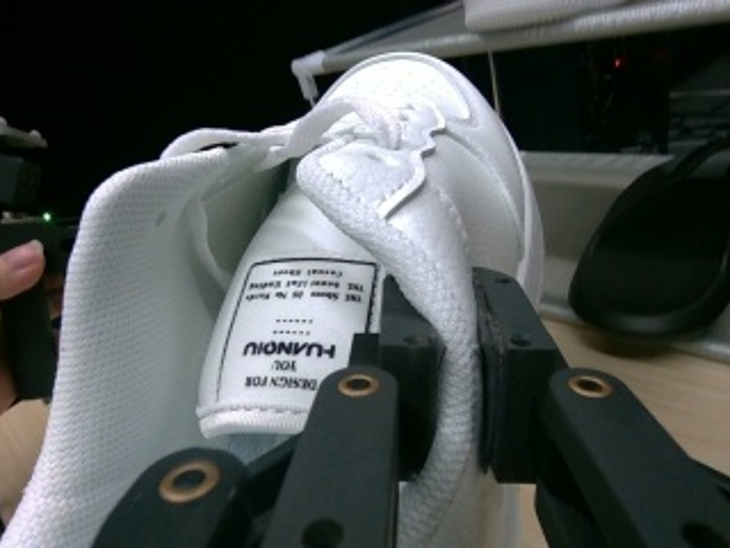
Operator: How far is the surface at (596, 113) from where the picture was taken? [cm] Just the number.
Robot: 183.0
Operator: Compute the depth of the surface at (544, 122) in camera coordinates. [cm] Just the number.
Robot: 172.2
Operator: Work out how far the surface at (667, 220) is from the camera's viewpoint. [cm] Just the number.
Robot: 33.4
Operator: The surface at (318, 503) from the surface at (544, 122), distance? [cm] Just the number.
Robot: 187.9
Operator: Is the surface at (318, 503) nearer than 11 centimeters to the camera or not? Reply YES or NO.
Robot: YES
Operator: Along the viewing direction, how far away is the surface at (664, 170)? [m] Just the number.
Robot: 0.376
